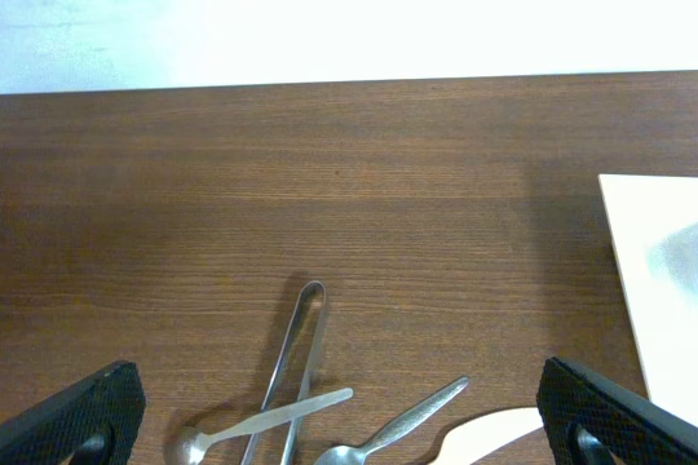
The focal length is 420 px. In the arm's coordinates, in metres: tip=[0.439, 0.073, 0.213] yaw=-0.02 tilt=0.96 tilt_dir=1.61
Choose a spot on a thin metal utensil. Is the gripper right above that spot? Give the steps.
Thin metal utensil: pixel (314, 286)
Where the gripper would land: (366, 435)
Error right in the image ≈ -0.040 m
Error up in the image ≈ 0.110 m
Image right, in the arm's axes = (cos(yaw), sin(yaw)) = (cos(-0.02), sin(-0.02)) = (1.000, -0.020)
Image up, in the arm's axes = (-sin(yaw), cos(yaw)) = (0.020, 1.000)
Move = error right · image right + error up · image up = -0.040 · (1.000, -0.020) + 0.110 · (0.020, 1.000) = (-0.038, 0.111) m
New position = tip + move = (0.439, 0.073) + (-0.038, 0.111) = (0.401, 0.184) m
Length of the move = √((-0.038)² + 0.111²) = 0.117 m
Lined up (within 0.02 m)? 0.117 ≥ 0.02, so no
